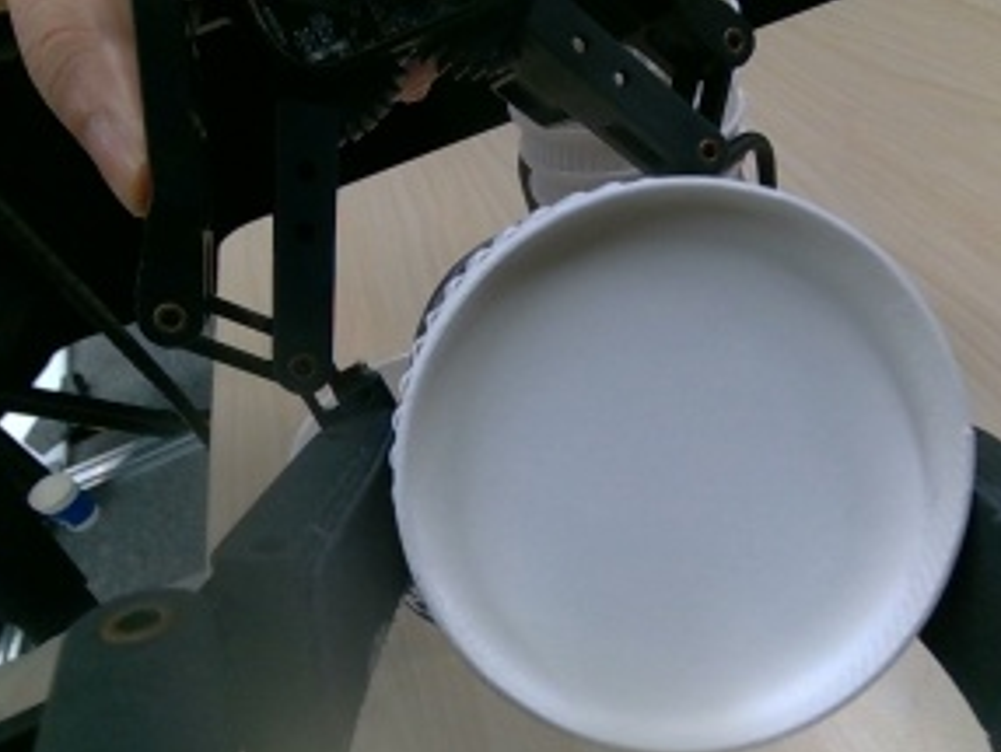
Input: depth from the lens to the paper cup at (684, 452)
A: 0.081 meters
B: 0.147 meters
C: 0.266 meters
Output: A
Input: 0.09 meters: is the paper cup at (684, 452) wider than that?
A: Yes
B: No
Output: B
